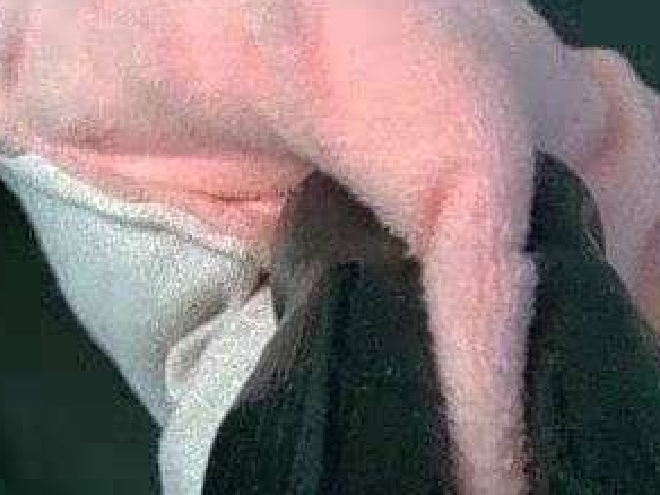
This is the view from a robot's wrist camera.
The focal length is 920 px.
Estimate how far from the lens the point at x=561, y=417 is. 6.1 cm.
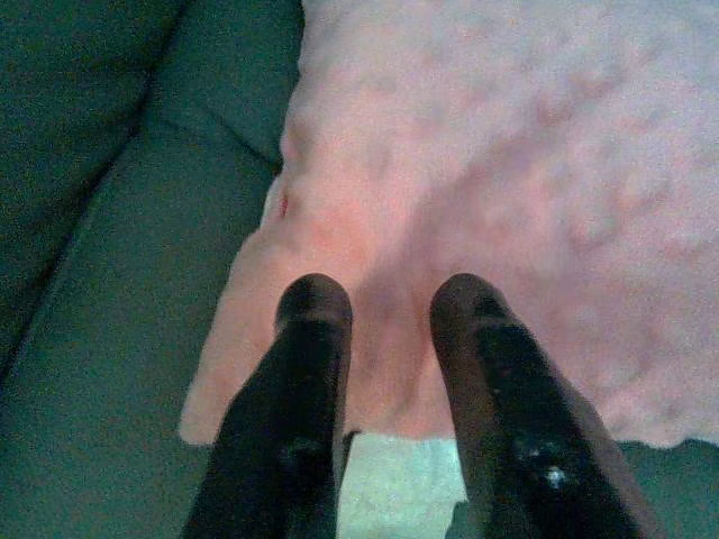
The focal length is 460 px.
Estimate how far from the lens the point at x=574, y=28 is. 13.2 cm.
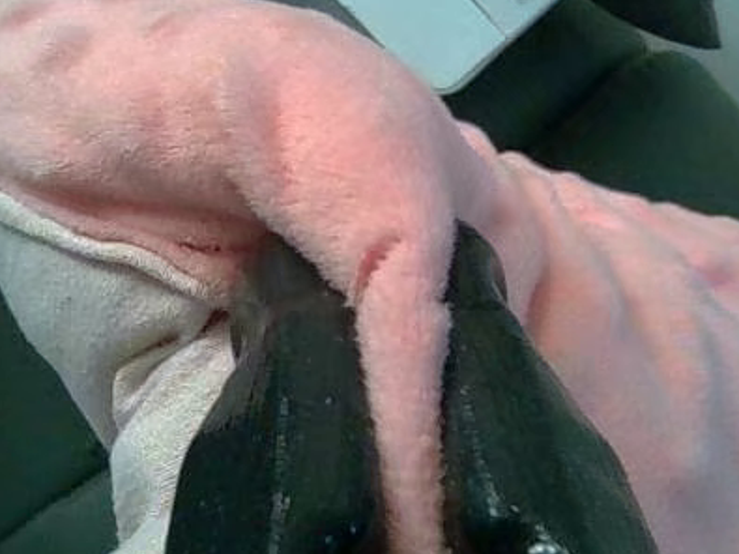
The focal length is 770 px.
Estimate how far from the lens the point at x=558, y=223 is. 12.8 cm.
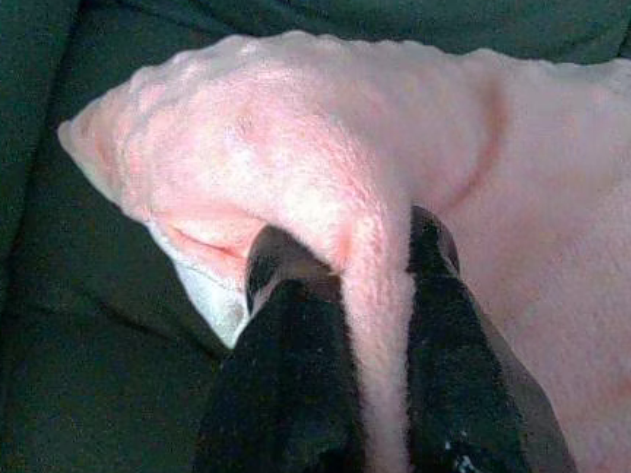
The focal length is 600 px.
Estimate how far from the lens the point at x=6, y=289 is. 26.1 cm.
